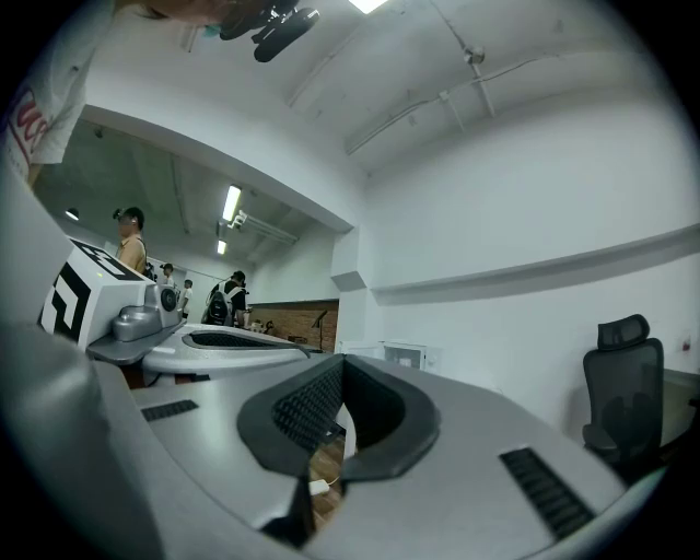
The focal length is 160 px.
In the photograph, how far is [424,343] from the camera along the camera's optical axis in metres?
1.197

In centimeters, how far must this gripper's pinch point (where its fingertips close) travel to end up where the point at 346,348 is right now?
88.7

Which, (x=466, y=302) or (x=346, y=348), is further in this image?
(x=466, y=302)

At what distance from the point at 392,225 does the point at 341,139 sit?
55.78 inches

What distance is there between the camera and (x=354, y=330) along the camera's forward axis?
152.0cm

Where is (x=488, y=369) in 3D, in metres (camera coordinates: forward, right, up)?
(0.811, 0.924, -0.641)

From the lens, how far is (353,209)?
1.762 metres

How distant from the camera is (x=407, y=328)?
1.346 m

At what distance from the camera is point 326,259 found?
2359 millimetres

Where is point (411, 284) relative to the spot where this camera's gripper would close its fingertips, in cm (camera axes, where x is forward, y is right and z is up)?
(120.2, 51.8, -4.3)

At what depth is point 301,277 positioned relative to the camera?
278.0 centimetres

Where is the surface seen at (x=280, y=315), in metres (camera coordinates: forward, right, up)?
(3.366, -1.512, -0.921)

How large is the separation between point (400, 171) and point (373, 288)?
55.15 inches

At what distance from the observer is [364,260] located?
1609 mm

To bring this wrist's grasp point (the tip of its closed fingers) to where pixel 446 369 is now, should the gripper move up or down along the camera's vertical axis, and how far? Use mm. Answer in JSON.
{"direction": "down", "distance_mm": 656}

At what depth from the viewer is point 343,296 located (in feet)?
5.812

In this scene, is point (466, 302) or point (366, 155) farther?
point (366, 155)

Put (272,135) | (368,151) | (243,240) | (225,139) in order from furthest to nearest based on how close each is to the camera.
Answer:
(243,240)
(368,151)
(272,135)
(225,139)

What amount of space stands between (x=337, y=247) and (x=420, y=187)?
1.089m

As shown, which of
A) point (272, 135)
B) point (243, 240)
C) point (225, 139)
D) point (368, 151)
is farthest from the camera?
point (243, 240)

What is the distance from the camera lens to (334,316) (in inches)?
82.88

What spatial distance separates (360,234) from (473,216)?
102.4cm

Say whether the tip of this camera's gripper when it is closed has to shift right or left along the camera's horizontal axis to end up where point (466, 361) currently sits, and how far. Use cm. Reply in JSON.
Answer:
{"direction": "right", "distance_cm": 82.7}

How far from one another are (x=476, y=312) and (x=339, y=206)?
1.531m

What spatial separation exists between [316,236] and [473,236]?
234.6cm

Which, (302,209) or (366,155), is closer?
(302,209)

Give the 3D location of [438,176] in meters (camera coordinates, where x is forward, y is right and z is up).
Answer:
(1.331, 0.842, 0.926)
